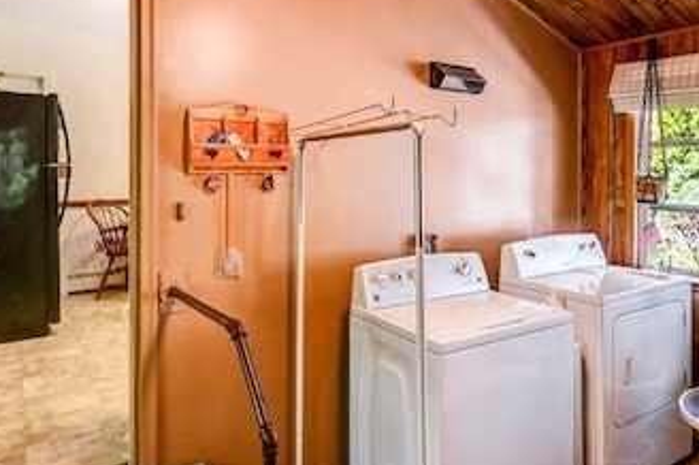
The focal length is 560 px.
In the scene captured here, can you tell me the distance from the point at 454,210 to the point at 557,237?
60 cm

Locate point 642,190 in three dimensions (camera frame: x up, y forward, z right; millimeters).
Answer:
(224, 2800, 1577)

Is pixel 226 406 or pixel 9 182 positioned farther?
pixel 9 182

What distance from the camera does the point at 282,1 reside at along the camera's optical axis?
7.62ft

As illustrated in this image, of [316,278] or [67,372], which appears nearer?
[316,278]

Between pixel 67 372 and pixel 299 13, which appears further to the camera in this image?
pixel 67 372

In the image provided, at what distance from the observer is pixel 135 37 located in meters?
2.09

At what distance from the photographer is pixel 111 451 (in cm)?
279

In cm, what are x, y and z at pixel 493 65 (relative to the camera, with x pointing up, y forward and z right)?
(91, 287, 78)

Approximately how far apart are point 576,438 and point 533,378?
19.7 inches

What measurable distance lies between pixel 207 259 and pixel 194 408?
0.57 meters

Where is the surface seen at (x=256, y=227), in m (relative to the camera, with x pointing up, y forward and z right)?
(0.03, 2.38, -0.36)

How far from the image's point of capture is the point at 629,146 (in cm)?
304

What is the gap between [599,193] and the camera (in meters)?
3.22

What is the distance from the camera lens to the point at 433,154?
2738 millimetres

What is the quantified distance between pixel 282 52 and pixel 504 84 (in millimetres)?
1262

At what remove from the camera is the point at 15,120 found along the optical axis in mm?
4528

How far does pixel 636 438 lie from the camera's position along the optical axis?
7.98 feet

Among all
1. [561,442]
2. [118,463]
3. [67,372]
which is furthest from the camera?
[67,372]

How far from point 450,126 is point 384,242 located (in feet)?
2.22

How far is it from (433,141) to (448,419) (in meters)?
1.37

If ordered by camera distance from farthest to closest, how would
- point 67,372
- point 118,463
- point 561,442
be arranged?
point 67,372, point 118,463, point 561,442

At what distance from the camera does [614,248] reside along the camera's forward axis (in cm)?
317
